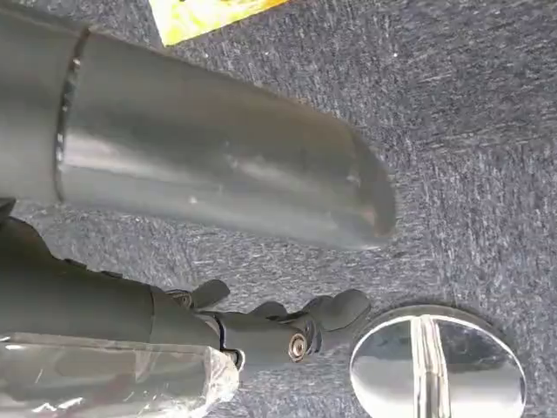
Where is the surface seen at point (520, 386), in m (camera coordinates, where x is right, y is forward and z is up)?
(0.442, 0.692, -0.325)

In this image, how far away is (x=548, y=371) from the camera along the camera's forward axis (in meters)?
0.69

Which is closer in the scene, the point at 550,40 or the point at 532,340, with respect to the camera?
the point at 550,40

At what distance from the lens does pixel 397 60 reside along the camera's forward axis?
58.9cm

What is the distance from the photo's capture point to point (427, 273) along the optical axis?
69.4 centimetres

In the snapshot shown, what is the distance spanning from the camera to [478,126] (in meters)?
0.59

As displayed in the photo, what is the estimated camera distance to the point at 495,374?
69.6 centimetres

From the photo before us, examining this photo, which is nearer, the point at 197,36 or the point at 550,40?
the point at 550,40

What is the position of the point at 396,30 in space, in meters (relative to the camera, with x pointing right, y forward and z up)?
(0.179, 0.576, 0.271)

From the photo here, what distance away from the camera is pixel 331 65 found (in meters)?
0.62

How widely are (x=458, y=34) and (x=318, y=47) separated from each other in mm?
208

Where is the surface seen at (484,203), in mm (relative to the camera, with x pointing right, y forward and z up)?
(338, 625, 9)

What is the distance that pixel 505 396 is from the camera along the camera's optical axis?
0.71 meters

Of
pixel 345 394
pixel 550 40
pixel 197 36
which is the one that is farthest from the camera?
pixel 345 394

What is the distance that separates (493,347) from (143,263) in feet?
2.46

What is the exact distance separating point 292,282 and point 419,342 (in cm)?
26.6

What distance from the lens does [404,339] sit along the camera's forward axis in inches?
28.41

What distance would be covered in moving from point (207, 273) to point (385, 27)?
59.7 centimetres

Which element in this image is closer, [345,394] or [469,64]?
[469,64]

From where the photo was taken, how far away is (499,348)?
67.9 centimetres

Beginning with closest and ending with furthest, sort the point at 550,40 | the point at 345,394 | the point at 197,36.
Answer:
the point at 550,40 → the point at 197,36 → the point at 345,394

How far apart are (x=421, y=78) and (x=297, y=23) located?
21.7 cm

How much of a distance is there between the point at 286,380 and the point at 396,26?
765 millimetres
